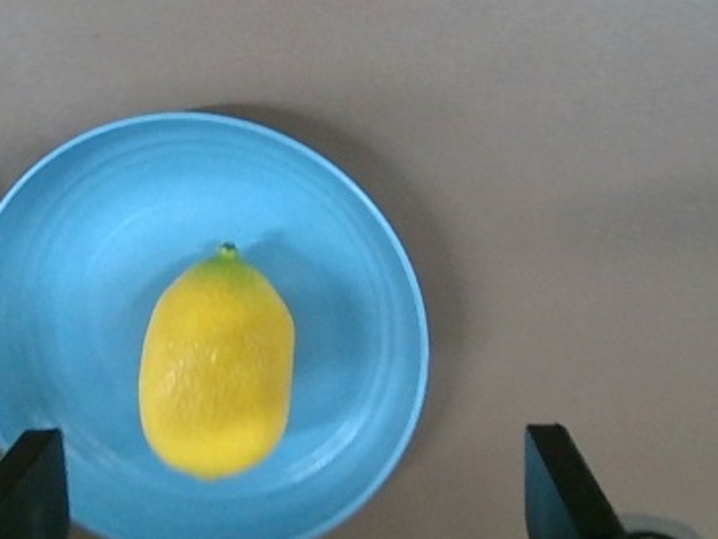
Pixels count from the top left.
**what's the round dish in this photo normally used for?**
serving or holding food

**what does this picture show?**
a yellow lemon sitting on a blue plate, with dark gripper fingers at the bottom edge of the view.

**Ignoring left-right and up-down, how far ahead of the fingers along the approach axis is the blue plate at pixel (63, 310)?**
About 17.4 centimetres.

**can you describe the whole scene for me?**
a round blue plate sits on a plain greyish-brown surface, partly cut off at the left, with a yellow lemon on it. two dark gripper fingers poke in at the bottom left and bottom right. the right side of the surface is mostly empty, with soft shadows around the plate.

